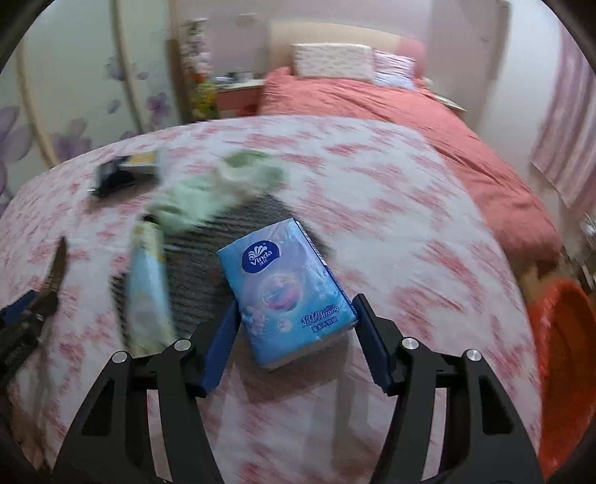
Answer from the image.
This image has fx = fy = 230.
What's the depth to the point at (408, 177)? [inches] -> 9.1 inches
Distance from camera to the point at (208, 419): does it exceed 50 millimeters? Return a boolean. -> True
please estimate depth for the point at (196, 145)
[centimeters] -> 27.1 centimeters
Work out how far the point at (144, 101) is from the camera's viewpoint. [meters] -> 1.123 meters
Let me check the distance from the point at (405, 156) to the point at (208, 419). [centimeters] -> 32.8 centimeters
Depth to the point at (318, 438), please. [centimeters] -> 8.9 centimeters
